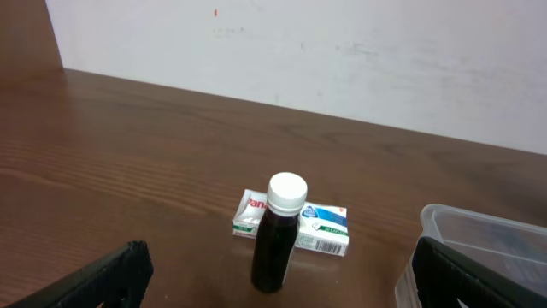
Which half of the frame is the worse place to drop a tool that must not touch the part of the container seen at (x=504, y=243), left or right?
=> Right
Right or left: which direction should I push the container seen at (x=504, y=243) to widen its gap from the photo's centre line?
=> Right
